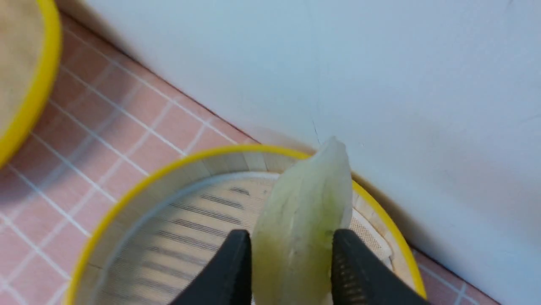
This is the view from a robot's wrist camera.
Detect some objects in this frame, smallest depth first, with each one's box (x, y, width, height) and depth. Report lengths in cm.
- yellow-rimmed round basket: [66, 145, 360, 160]; 33.7 cm
- yellow-rimmed round basket: [0, 0, 61, 167]; 41.1 cm

